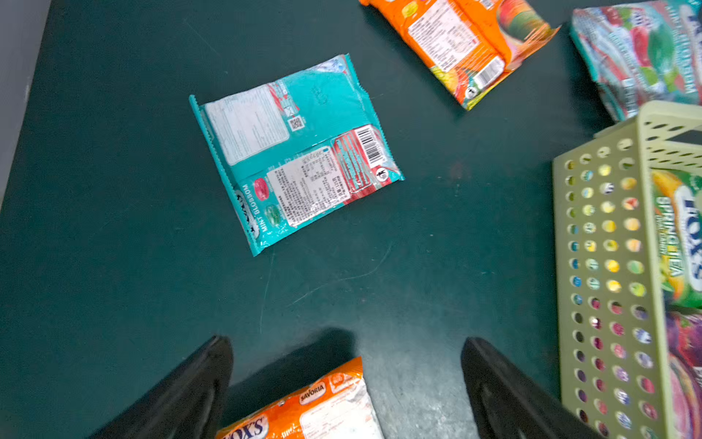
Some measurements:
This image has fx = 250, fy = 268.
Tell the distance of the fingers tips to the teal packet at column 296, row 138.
About 6.7 in.
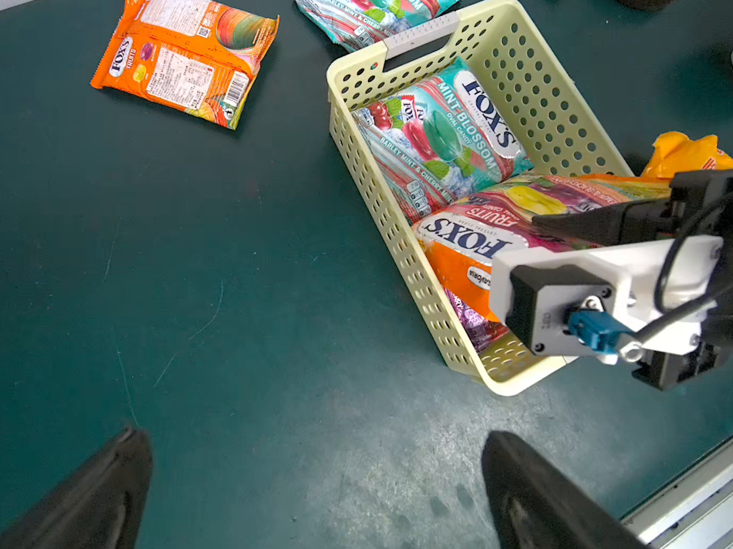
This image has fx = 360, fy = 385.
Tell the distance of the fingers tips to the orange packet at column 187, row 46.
About 17.1 in.
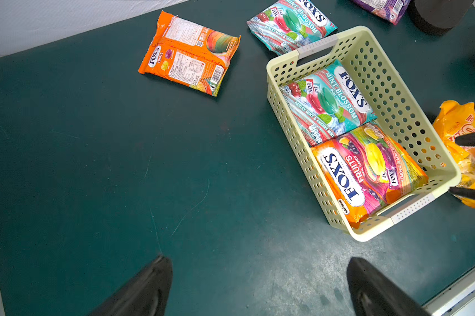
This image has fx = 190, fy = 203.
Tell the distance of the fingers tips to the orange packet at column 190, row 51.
About 15.7 in.
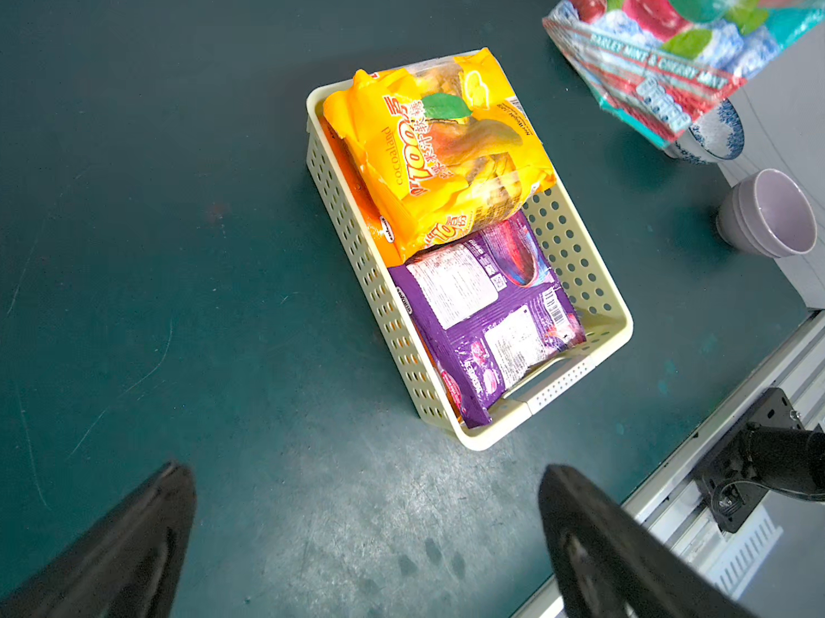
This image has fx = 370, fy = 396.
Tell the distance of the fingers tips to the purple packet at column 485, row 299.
About 9.2 in.
